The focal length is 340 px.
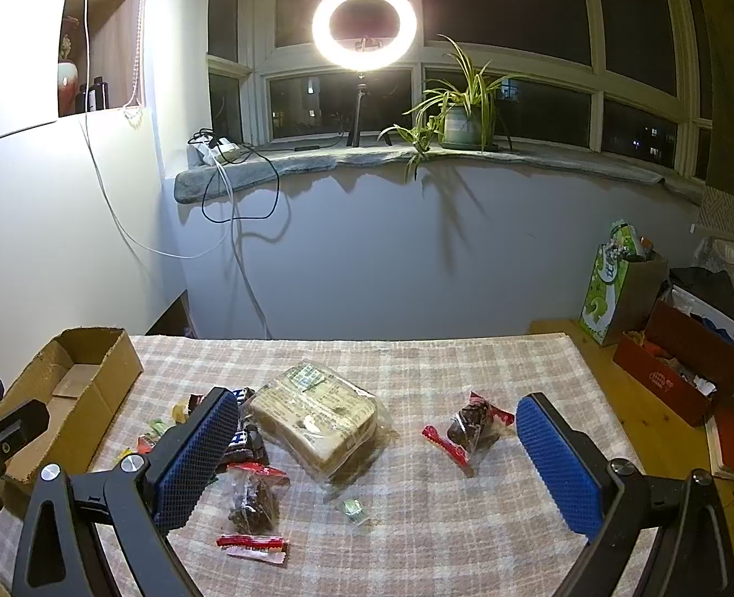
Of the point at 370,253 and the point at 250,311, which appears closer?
the point at 370,253

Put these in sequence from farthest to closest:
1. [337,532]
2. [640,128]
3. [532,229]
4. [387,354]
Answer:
[640,128] → [532,229] → [387,354] → [337,532]

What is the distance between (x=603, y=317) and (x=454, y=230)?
45.8 centimetres

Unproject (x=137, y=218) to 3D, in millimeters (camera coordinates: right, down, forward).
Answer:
(-535, -185, 640)

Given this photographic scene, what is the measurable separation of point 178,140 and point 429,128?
2.180 ft

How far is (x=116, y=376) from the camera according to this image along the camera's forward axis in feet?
1.054

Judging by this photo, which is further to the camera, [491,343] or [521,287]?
[521,287]

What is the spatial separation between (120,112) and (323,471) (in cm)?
79.9

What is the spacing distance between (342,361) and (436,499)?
0.669ft

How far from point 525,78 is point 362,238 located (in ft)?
3.802

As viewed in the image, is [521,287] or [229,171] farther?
[521,287]

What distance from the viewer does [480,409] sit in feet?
0.919

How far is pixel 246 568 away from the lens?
0.595ft

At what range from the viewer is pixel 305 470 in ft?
0.885

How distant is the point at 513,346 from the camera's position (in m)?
0.401

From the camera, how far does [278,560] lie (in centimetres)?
19.1

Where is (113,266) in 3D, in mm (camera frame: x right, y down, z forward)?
(-543, -68, 572)

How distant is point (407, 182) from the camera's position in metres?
0.703

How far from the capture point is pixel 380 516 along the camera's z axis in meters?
0.228

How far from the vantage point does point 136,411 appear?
31.8 centimetres

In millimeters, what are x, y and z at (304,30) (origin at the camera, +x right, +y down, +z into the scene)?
(-278, -1157, 1106)

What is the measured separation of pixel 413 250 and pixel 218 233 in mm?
487

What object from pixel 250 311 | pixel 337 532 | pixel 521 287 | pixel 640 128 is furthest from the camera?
pixel 640 128
